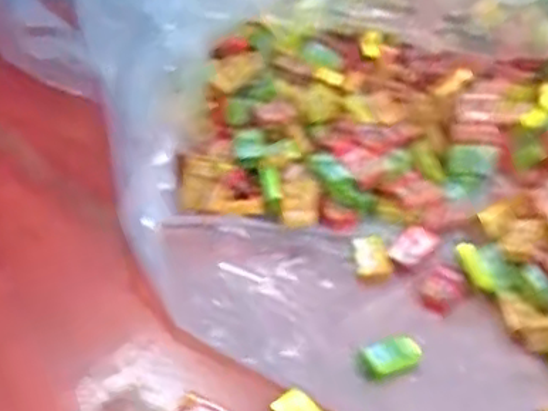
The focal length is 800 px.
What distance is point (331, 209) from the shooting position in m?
0.458

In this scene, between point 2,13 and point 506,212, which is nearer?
point 506,212

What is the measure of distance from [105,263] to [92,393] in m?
0.082

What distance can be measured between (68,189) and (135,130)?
5.4cm

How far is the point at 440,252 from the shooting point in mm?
447

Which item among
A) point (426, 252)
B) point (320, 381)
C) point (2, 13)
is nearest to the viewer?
point (320, 381)

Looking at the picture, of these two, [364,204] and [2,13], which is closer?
[364,204]

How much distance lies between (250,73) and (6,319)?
224 mm

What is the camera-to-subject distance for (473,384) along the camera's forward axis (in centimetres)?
40.5

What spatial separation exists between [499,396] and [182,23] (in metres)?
0.271

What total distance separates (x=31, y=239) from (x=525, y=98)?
1.052 ft

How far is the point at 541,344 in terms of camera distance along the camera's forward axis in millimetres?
414

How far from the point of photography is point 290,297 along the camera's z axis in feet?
1.437

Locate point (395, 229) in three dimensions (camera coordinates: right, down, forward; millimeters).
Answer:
(68, 14, 459)

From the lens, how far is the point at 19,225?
1.504 feet

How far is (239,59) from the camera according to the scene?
20.90 inches

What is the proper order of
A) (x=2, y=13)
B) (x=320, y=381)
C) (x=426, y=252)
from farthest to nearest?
(x=2, y=13), (x=426, y=252), (x=320, y=381)

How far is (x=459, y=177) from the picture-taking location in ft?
1.561

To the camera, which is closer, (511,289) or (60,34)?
(511,289)

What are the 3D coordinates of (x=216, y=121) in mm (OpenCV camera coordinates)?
(-36, -53, 507)

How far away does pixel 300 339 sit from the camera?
421 mm

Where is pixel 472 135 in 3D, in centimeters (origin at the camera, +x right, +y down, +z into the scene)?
(11.5, -4.0, 48.4)

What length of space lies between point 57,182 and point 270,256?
141 mm
